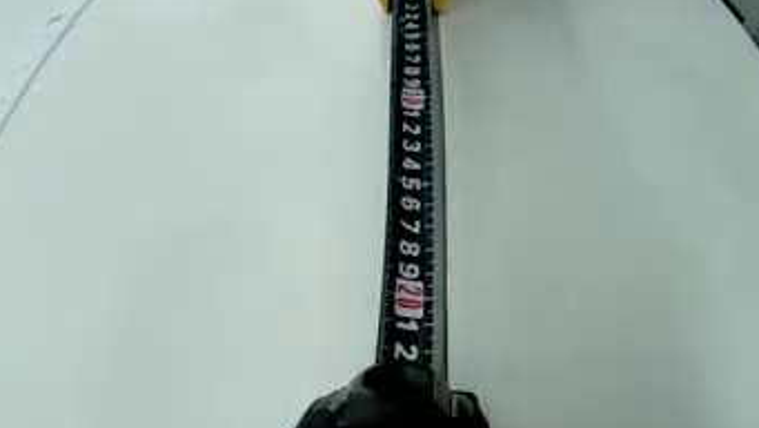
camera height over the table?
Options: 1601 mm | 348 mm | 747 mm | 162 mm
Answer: 162 mm
